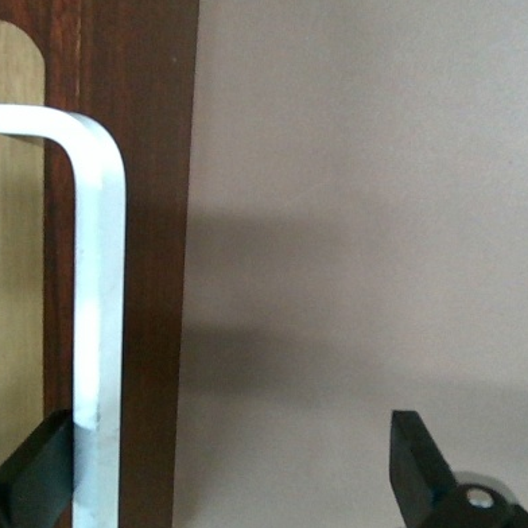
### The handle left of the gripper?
yes

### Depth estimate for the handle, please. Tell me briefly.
Estimated at 13.3 centimeters.

